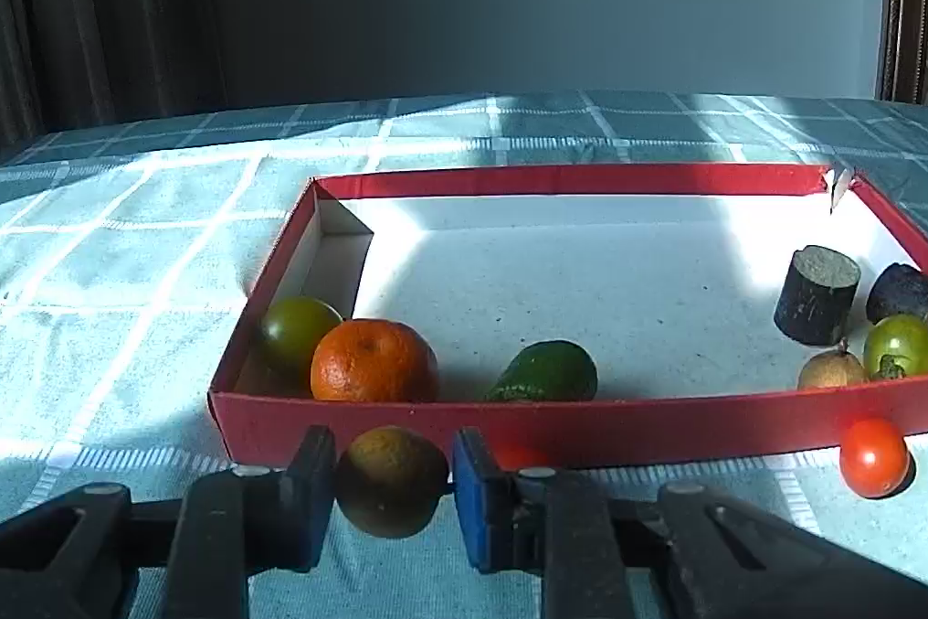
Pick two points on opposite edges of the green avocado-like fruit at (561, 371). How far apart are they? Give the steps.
Actual size ≈ 3.2 cm
Endpoints: (503, 371), (596, 371)
Apparent size = 596 - 503 = 93 px
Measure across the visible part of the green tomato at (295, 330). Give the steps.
Actual size ≈ 2.9 cm
Endpoints: (276, 362), (315, 299)
Apparent size = √((315 - 276)² + (362 - 299)²) = 74 px
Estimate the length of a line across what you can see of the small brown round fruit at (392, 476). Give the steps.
Actual size ≈ 2.2 cm
Endpoints: (362, 531), (416, 435)
Apparent size = √((416 - 362)² + (531 - 435)²) = 110 px
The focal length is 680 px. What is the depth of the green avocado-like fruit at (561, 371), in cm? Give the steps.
Depth = focal length × actual size / apparent size = 680 × 3.2 / 93 = 23.4 cm
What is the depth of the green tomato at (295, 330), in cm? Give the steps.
Depth = focal length × actual size / apparent size = 680 × 2.9 / 74 = 26.6 cm
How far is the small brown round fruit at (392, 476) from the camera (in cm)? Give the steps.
Depth = focal length × actual size / apparent size = 680 × 2.2 / 110 = 13.6 cm
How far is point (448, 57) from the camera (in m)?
1.18
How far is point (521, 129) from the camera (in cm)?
53.6
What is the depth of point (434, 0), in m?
1.13
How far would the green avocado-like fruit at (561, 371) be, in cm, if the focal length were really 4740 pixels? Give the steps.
Depth = focal length × actual size / apparent size = 4740 × 3.2 / 93 = 163.1 cm
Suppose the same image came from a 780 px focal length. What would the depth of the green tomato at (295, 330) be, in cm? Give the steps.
Depth = focal length × actual size / apparent size = 780 × 2.9 / 74 = 30.6 cm
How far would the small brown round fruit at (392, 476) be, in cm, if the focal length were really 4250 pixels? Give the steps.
Depth = focal length × actual size / apparent size = 4250 × 2.2 / 110 = 85.0 cm
